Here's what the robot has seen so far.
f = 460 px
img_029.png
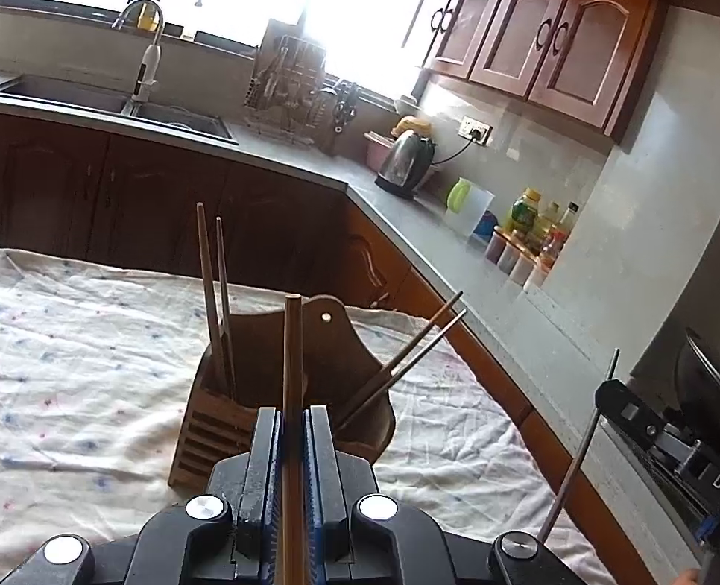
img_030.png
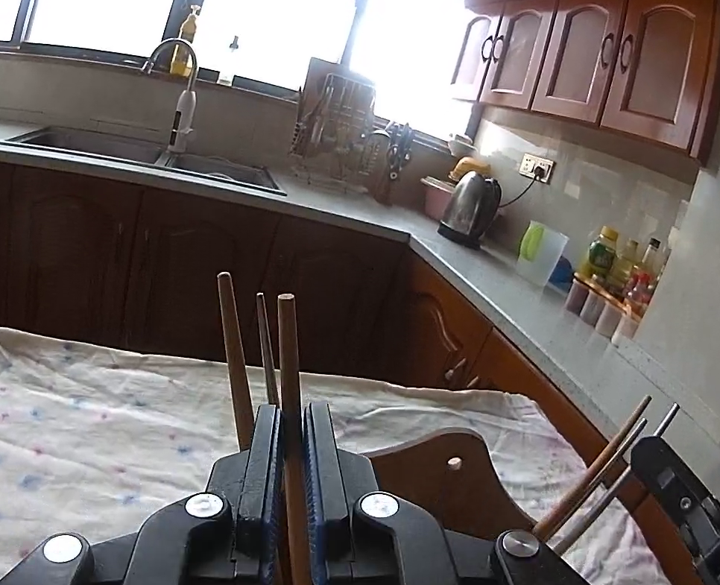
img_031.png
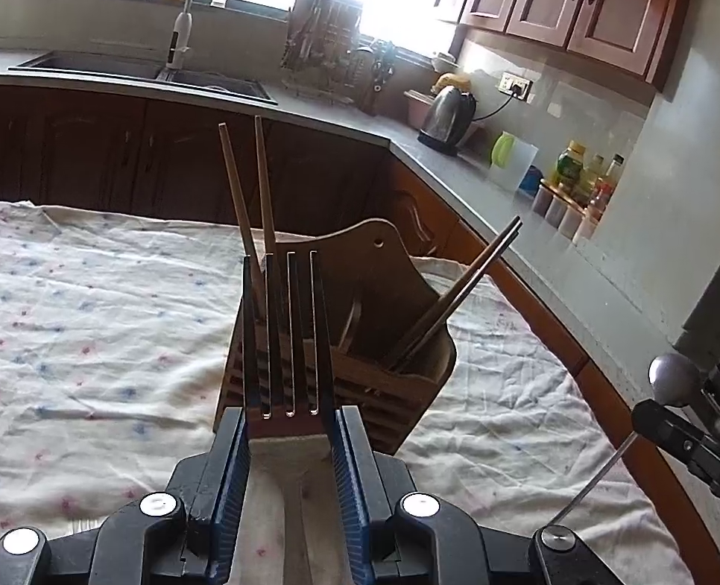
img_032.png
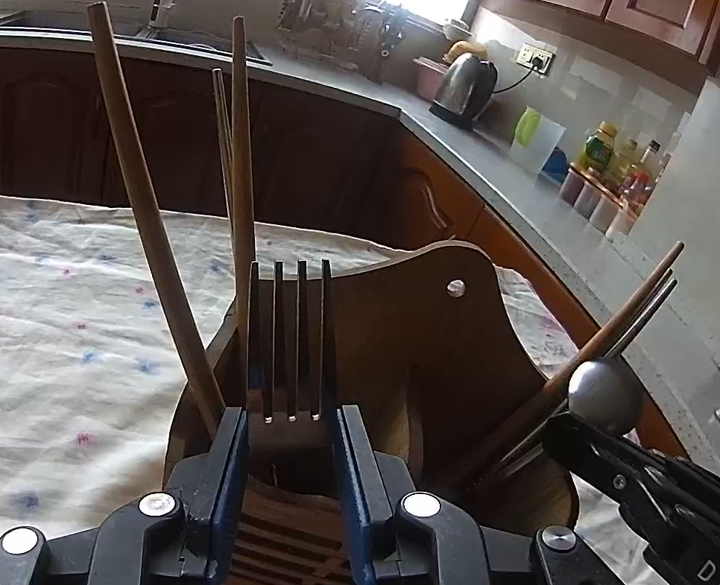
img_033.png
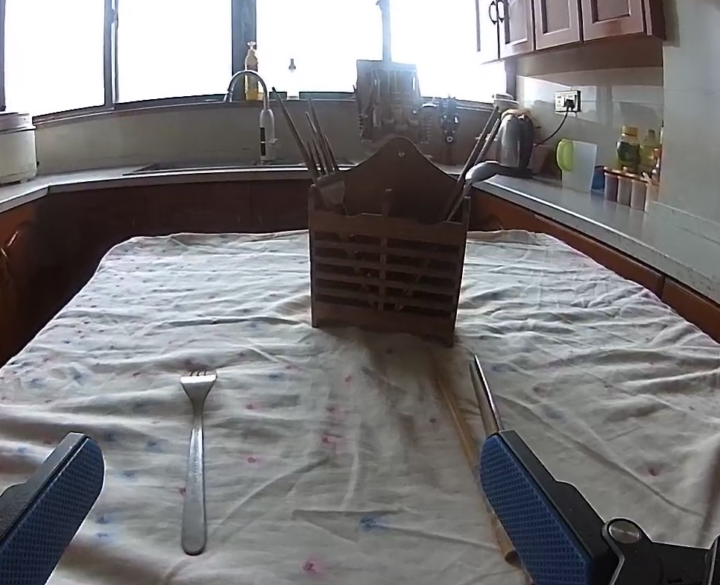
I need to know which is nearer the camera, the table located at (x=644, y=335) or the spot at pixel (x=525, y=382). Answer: spot at pixel (x=525, y=382)
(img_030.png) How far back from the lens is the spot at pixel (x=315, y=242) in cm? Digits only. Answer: 119.4
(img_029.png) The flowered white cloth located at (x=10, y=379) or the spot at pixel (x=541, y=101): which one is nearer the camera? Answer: flowered white cloth located at (x=10, y=379)
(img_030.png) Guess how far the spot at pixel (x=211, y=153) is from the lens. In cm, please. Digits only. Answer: 151.6
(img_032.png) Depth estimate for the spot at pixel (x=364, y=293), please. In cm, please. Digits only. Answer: 16.6
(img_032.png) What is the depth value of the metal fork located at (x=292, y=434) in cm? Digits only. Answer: 12.4
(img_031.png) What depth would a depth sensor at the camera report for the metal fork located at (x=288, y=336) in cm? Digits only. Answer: 14.5
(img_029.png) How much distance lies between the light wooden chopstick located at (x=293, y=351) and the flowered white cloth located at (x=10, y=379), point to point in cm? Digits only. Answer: 36.8
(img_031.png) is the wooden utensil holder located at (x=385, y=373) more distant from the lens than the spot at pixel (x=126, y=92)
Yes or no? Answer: no
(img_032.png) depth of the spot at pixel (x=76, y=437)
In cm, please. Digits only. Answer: 21.8
